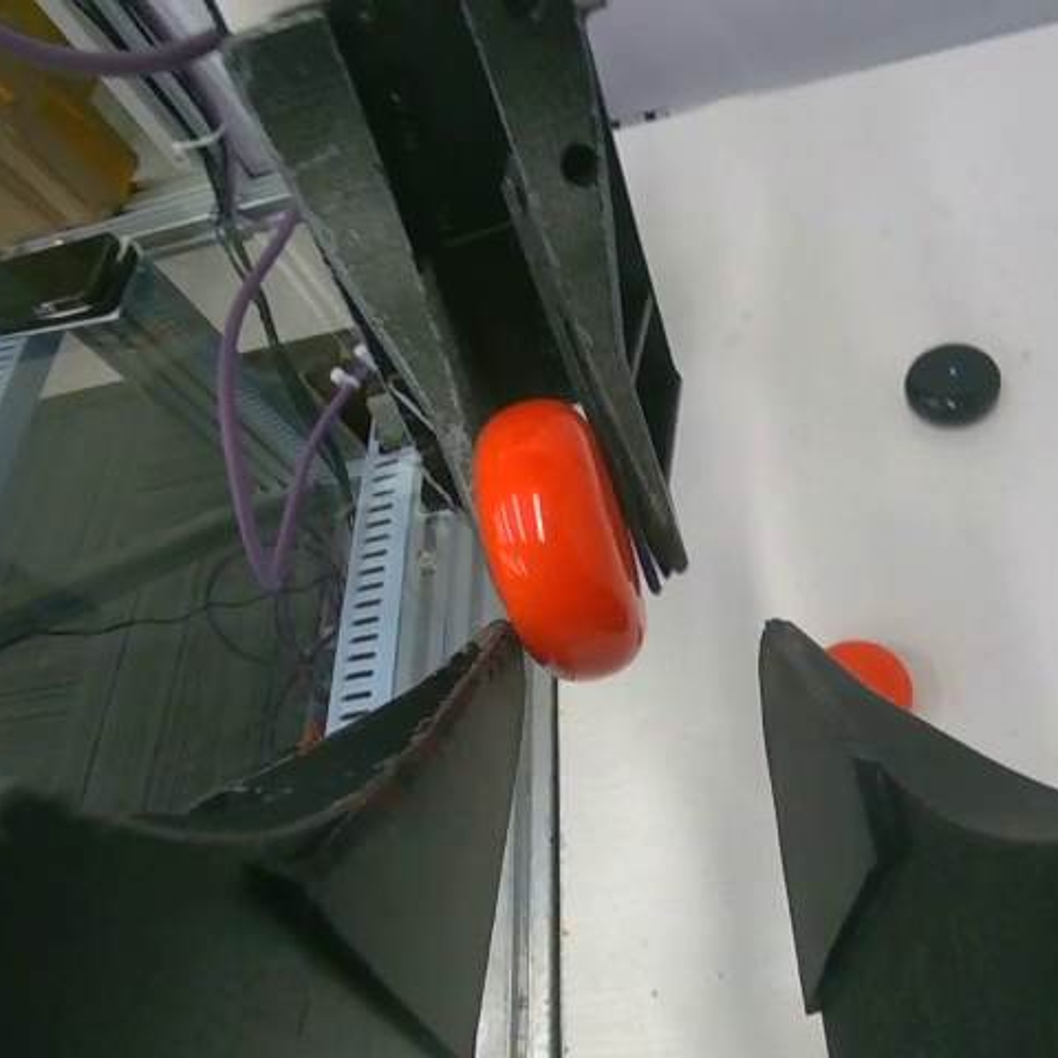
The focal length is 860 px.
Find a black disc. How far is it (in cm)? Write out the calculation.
Location: (953, 386)
Edge pixels: (904, 384), (999, 384)
Size in the image = 999 − 904 = 95 px
Real size ≈ 4.8 cm
Distance from the camera = focal length × real size / size in the image = 860 × 4.8 / 95 = 43.5 cm
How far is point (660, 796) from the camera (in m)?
0.399
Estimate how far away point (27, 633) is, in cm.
56.0
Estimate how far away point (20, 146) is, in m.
0.702
